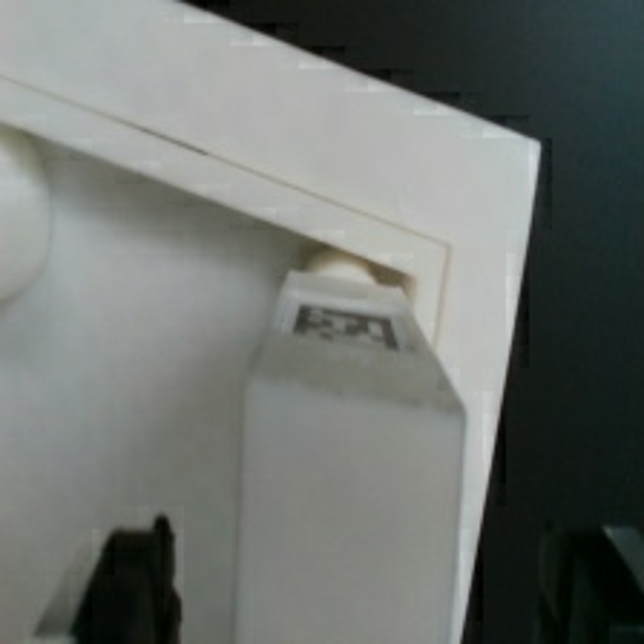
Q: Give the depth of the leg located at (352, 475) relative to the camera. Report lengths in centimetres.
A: approximately 6.4 cm
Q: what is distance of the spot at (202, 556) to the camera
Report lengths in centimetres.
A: approximately 16.8 cm
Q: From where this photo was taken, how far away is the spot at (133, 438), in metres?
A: approximately 0.163 m
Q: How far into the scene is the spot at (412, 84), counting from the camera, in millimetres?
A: approximately 151 mm
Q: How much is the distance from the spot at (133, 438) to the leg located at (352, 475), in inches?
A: approximately 4.9 in
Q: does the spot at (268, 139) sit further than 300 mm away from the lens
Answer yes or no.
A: no
